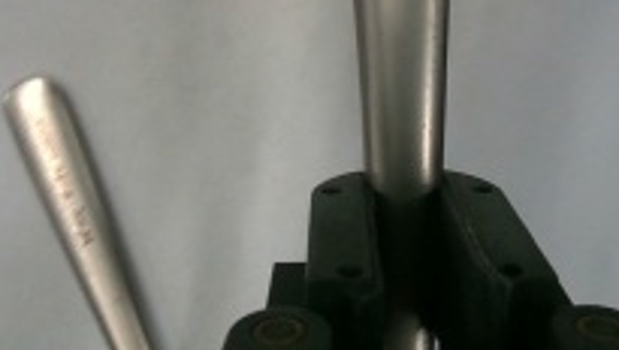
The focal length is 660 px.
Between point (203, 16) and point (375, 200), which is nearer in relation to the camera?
point (375, 200)

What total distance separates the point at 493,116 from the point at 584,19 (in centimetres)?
3.4

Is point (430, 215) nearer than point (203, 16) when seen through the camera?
Yes

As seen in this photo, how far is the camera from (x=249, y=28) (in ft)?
0.501

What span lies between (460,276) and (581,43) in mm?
105

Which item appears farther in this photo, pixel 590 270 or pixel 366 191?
pixel 590 270

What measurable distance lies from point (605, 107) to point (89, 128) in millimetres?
128

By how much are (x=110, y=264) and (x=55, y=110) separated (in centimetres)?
3.7

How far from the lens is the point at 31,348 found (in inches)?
6.16

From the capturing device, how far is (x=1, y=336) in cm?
15.5

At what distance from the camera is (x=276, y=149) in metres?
0.157

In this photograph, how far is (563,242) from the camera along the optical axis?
0.559 feet

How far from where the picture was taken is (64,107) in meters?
0.150

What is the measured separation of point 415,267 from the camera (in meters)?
0.093

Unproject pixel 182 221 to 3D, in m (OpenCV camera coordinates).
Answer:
(-0.030, 0.011, 0.157)

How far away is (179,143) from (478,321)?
0.316 feet

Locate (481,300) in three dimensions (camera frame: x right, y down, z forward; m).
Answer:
(0.020, 0.015, 0.075)

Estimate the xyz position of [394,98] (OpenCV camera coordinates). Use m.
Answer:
(0.011, -0.010, 0.085)

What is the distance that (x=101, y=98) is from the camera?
15.1cm

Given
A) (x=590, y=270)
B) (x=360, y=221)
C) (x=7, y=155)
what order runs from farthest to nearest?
(x=590, y=270) > (x=7, y=155) > (x=360, y=221)

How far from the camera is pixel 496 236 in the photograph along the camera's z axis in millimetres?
81

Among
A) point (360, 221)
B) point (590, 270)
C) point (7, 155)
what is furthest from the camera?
point (590, 270)
